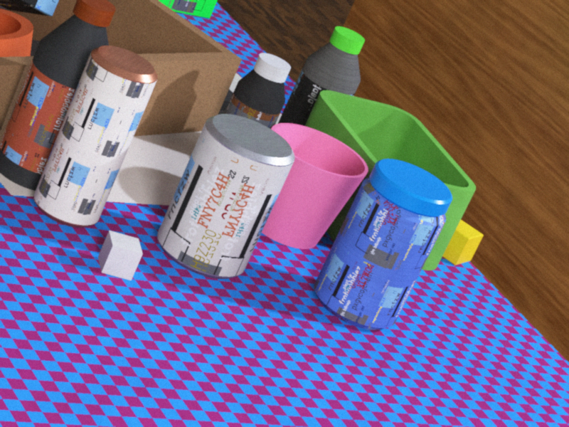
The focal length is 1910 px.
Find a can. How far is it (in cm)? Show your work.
Position in the image: (225, 196)
Endpoints: (191, 271), (258, 122)
Span in pixels = sqrt((258 - 191)^2 + (271 - 122)^2) = 163 px
Real span ≈ 12.7 cm
Depth = focal length * real span / span in pixels = 1910 * 12.7 / 163 = 148.8 cm
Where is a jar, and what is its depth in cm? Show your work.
Position in the image: (383, 245)
Endpoints: (344, 321), (420, 168)
Span in pixels = sqrt((420 - 344)^2 + (321 - 168)^2) = 171 px
Real span ≈ 13.5 cm
Depth = focal length * real span / span in pixels = 1910 * 13.5 / 171 = 150.8 cm
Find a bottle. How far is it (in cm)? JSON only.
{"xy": [50, 91], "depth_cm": 145.1}
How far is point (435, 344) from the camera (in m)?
1.54
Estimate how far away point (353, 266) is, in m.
1.48
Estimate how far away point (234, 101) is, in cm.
167.5
